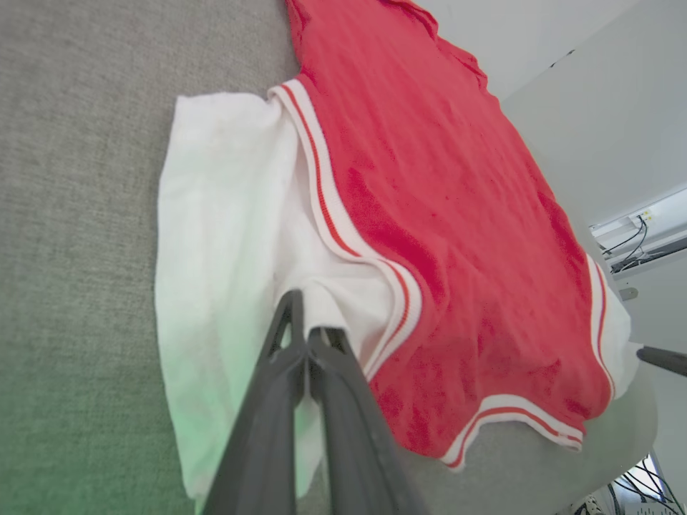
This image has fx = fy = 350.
<question>Which is nearer to the camera, would you say: pixel (566, 297) or pixel (201, 292)? Reply in plain English.</question>
<answer>Of pixel (566, 297) and pixel (201, 292), nearest the camera position is pixel (201, 292).</answer>
<question>Which is nearer to the camera, would you say: pixel (100, 196) or pixel (254, 461)? Reply in plain English.</question>
<answer>Of pixel (100, 196) and pixel (254, 461), nearest the camera position is pixel (254, 461).</answer>
<question>Which is nearer to the camera, would you say: pixel (362, 417) or pixel (58, 98)? Reply in plain English.</question>
<answer>Of pixel (362, 417) and pixel (58, 98), nearest the camera position is pixel (362, 417).</answer>
<question>Estimate the distance between the camera and pixel (61, 412). Reply in plain English.</question>
<answer>The camera is separated from pixel (61, 412) by 3.3 inches.</answer>
<question>Estimate the real-world distance between pixel (566, 297) and pixel (362, 417). Reply in plain English.</question>
<answer>The distance from pixel (566, 297) to pixel (362, 417) is 11.0 inches.</answer>
<question>How much distance lies between pixel (58, 98) and pixel (100, 196), point to point? Reply in plain English.</question>
<answer>The actual distance between pixel (58, 98) and pixel (100, 196) is close to 1.4 inches.</answer>
<question>Taking depth into account, what's the distance between pixel (201, 292) and pixel (254, 461)? Reply in plain English.</question>
<answer>A string stretched from pixel (201, 292) to pixel (254, 461) would measure 2.5 inches.</answer>
